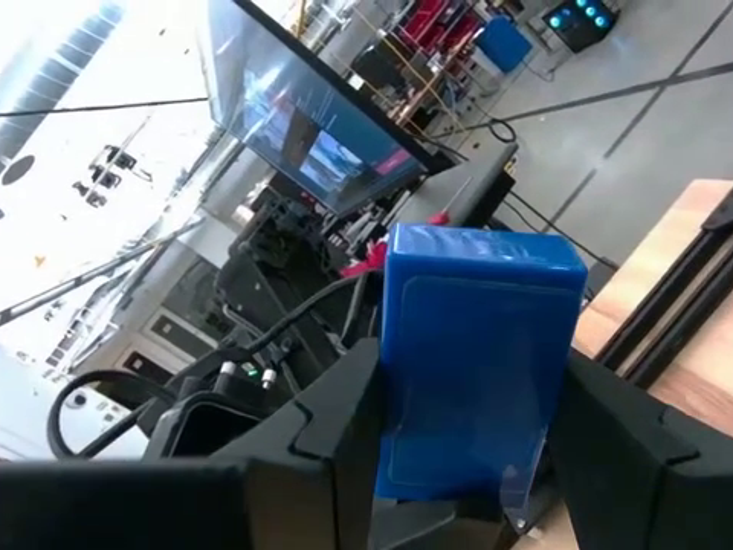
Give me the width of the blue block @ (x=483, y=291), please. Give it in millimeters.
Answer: roughly 33 mm
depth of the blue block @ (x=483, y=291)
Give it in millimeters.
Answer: roughly 85 mm
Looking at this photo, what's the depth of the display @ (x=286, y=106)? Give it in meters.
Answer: roughly 0.85 m
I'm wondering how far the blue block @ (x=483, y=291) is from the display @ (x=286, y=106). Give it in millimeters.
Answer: roughly 858 mm
